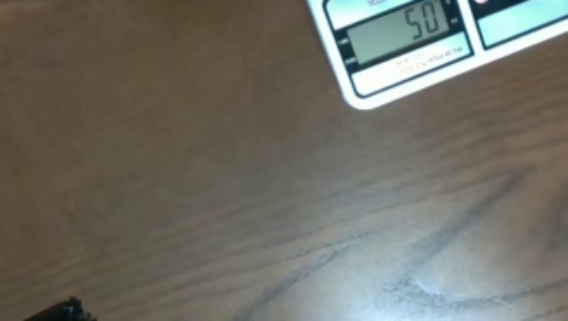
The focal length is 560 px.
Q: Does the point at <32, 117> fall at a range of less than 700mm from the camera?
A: yes
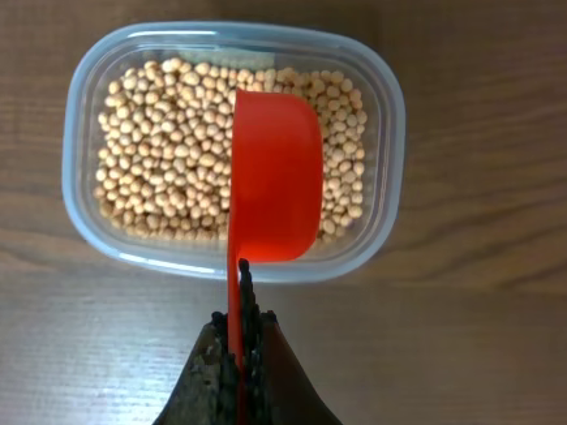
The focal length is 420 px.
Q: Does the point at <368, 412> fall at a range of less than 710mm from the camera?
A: yes
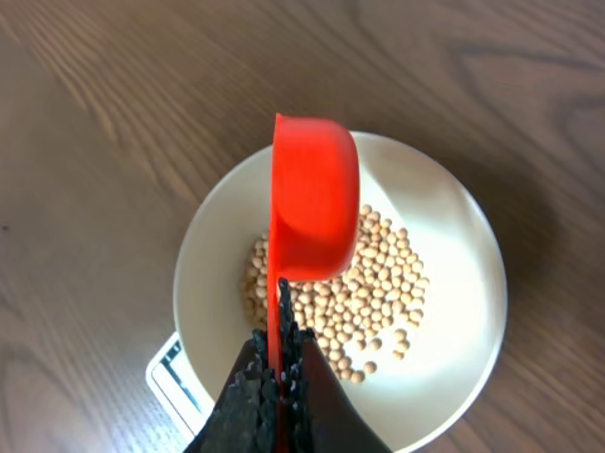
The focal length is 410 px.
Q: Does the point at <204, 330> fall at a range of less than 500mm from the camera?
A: yes
